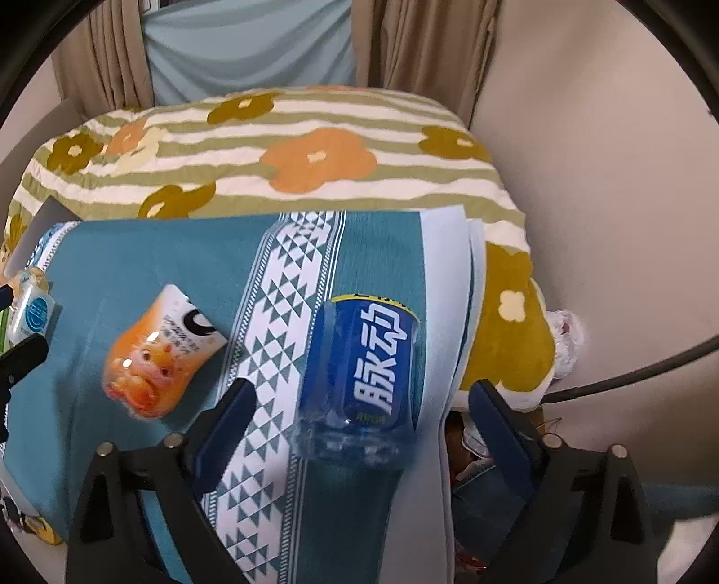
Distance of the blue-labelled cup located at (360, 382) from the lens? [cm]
12.4 centimetres, roughly.
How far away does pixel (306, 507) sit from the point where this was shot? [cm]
Roughly 13.9 centimetres from the viewpoint.
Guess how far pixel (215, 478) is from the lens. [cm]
Looks like 6.5 centimetres.
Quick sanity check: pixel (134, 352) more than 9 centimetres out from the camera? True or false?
True
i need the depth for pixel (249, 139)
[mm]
621 millimetres.
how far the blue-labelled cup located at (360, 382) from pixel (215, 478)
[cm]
They're about 7.7 centimetres apart.
